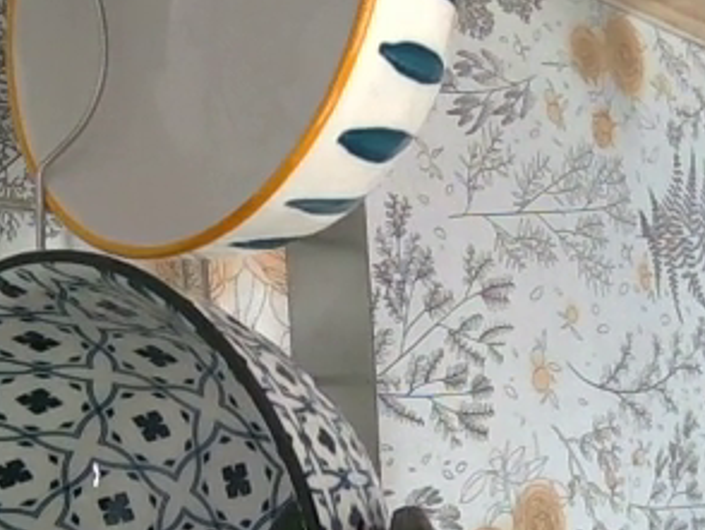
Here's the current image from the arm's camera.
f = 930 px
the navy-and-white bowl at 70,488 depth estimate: 18.5 centimeters
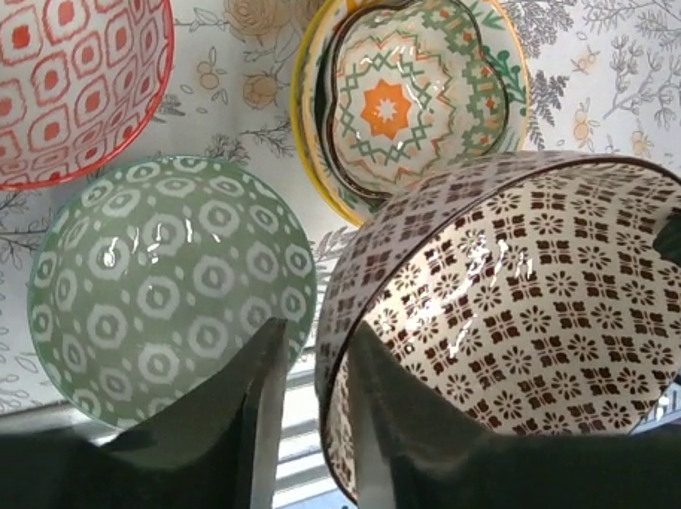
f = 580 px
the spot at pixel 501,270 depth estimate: 19.3 centimeters
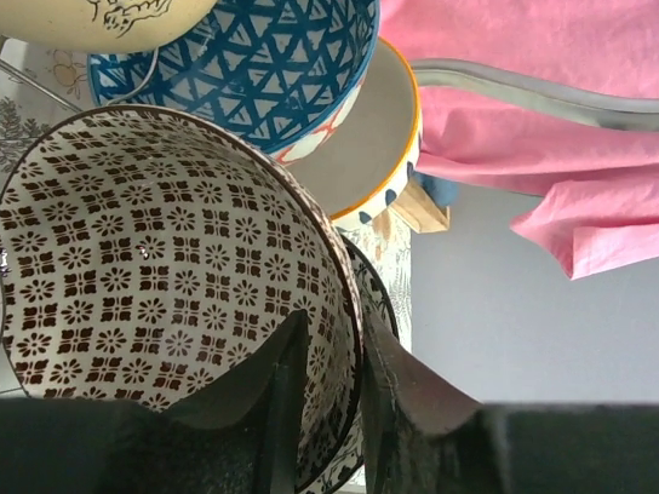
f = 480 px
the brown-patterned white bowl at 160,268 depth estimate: 17.9 centimeters
